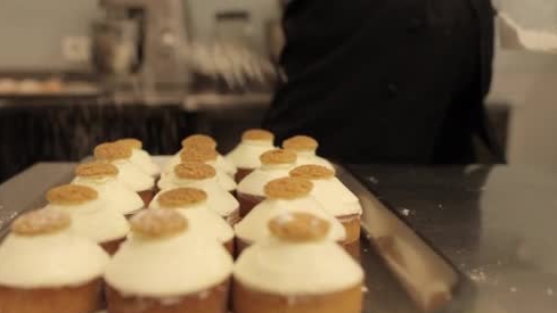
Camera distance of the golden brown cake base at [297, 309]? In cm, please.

Approx. 64.7cm.

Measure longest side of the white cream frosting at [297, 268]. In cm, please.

Approx. 8.0cm.

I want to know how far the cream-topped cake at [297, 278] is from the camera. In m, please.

Approx. 0.652m.

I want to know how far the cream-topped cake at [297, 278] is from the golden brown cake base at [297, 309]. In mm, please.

Approx. 19mm.

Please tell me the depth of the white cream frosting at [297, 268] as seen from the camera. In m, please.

Approx. 0.655m.

